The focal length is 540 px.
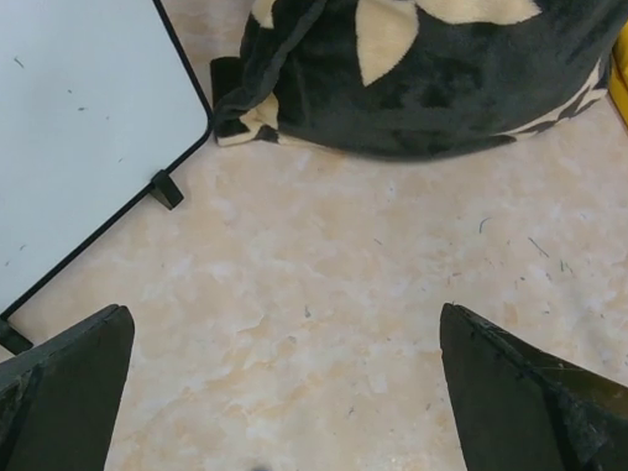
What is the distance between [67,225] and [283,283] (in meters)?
0.167

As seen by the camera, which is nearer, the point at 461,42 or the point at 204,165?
the point at 461,42

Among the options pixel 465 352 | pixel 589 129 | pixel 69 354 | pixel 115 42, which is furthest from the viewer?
pixel 589 129

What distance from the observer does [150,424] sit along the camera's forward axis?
35.9 centimetres

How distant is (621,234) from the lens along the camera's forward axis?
0.523 m

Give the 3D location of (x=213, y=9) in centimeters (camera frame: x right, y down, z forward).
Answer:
(-10.3, -22.9, 54.2)

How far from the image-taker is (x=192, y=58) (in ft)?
1.666

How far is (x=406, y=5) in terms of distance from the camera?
1.177 ft

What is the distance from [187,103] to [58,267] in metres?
0.157

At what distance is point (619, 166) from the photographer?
1.842 ft

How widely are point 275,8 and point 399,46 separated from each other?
9.4 cm

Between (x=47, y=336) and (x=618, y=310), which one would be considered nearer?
(x=47, y=336)

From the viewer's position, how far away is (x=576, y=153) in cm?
55.7

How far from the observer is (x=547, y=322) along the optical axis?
463mm

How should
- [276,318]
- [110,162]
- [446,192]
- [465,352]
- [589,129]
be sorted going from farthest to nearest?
[589,129], [446,192], [276,318], [110,162], [465,352]

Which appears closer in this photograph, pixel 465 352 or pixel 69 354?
pixel 69 354

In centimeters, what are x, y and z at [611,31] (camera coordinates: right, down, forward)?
(22.5, -15.5, 42.0)

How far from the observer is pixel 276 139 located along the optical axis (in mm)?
482

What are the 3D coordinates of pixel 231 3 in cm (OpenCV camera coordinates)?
(-8.6, -23.9, 55.1)

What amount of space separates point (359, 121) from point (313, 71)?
5.6cm

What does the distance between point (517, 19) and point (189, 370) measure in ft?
1.082

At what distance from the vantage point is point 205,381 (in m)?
0.380

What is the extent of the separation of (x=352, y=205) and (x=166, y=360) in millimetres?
205
